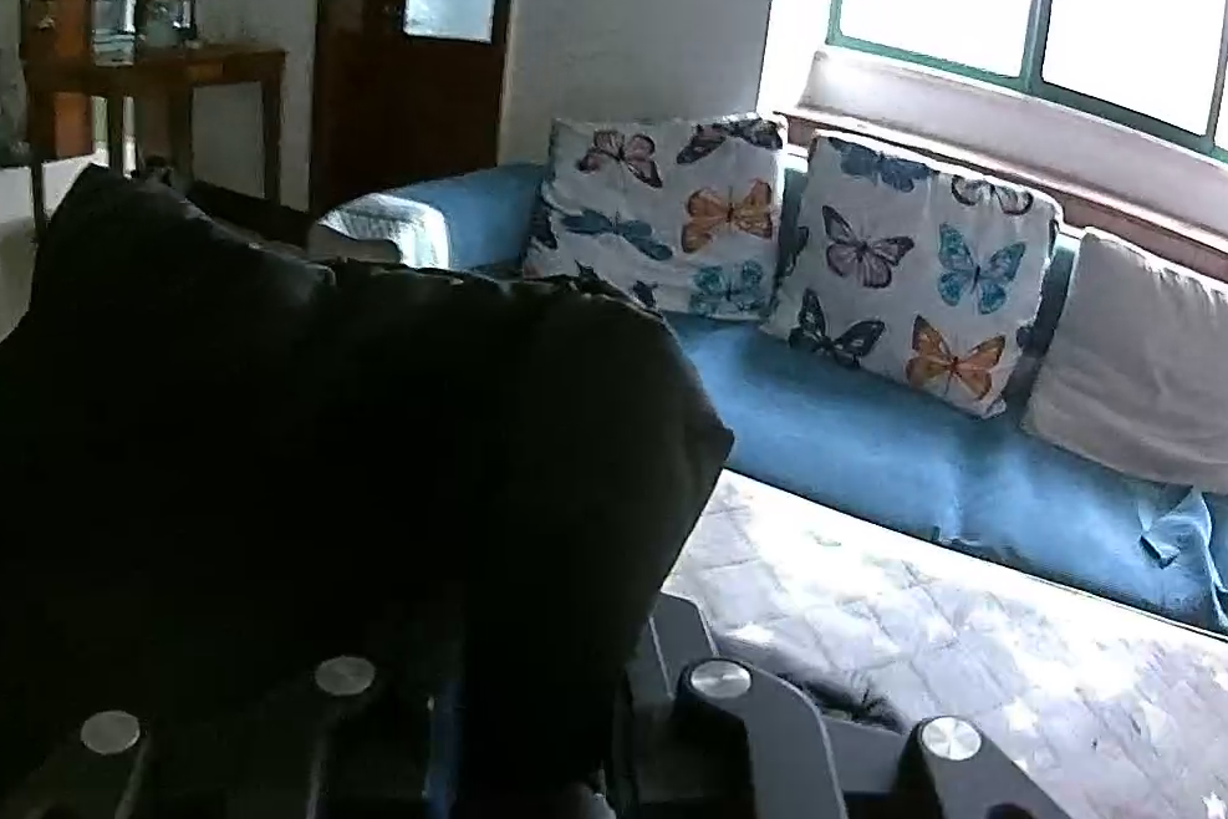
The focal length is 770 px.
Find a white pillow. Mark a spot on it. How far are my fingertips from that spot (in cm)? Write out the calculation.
Where the fingertips would meet: at (528, 529), depth ≈ 12.9 cm
White pillow: at (665, 210), depth ≈ 152.3 cm
Ahead = object depth - fingertip depth = 152.3 - 12.9 = 139.4 cm
Right of the fingertips ≈ 28.7 cm
Down from the fingertips ≈ -25.1 cm
Straight-line distance = √(ahead² + right² + down²) = √(139.4² + 28.7² + (-25.1)²) = 144.5 cm
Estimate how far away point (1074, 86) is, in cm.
155.1
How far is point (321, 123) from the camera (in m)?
2.132
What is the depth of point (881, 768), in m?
0.063
